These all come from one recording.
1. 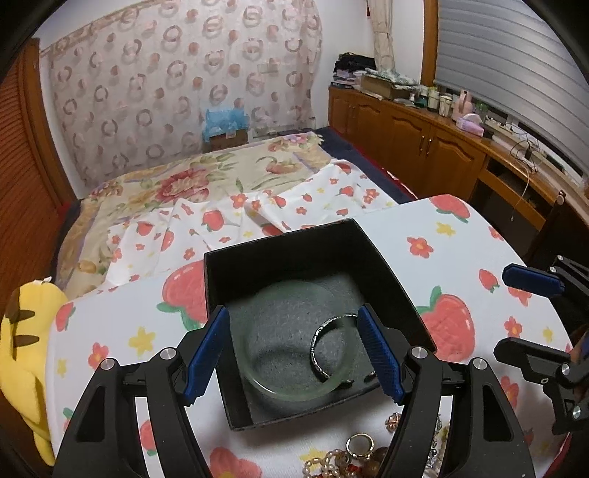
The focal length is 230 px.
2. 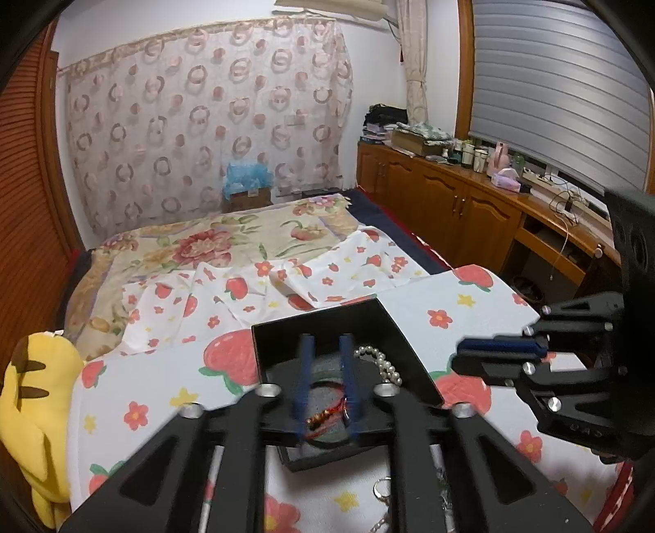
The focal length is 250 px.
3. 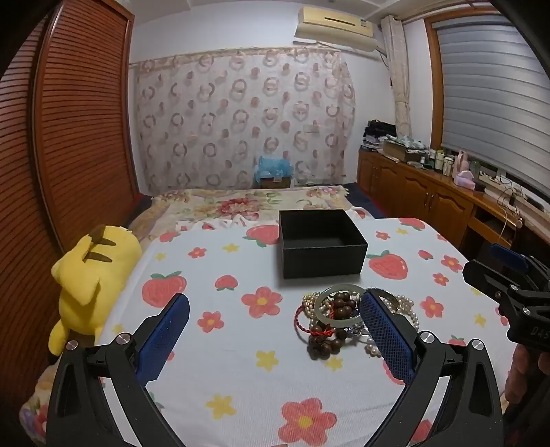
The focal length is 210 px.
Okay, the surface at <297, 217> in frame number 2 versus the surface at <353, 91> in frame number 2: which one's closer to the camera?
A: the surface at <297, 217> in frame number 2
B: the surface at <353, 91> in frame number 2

A

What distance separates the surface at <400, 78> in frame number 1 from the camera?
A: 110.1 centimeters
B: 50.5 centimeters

A

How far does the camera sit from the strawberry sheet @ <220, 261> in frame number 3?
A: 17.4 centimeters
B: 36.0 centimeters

B

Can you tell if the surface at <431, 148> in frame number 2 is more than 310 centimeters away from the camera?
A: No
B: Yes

A

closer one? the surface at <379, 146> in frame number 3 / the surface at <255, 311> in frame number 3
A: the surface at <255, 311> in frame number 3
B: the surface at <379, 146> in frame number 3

A

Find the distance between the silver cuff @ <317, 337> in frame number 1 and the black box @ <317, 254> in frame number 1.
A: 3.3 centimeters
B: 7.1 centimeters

B

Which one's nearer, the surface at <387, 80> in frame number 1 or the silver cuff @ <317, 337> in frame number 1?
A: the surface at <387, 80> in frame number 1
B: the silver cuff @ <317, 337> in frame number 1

B

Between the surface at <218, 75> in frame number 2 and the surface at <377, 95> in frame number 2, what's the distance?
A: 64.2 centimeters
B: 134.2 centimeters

B

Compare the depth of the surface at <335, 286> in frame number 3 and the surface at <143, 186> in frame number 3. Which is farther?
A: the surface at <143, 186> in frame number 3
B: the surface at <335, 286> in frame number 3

A

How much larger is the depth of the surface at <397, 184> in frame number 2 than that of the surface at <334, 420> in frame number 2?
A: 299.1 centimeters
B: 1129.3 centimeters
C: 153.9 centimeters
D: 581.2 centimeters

C

